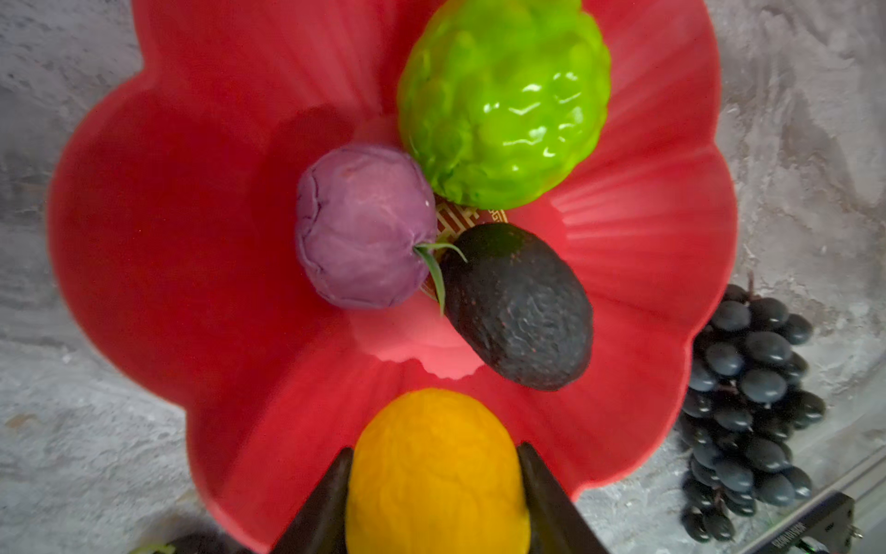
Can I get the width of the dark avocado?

It's about 4.9 centimetres across.

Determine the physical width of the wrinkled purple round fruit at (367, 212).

It measures about 4.5 centimetres.

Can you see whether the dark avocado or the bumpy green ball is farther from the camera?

That would be the dark avocado.

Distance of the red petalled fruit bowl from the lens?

About 10.6 centimetres from the camera.

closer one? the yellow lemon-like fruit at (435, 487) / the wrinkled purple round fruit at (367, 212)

The closer one is the yellow lemon-like fruit.

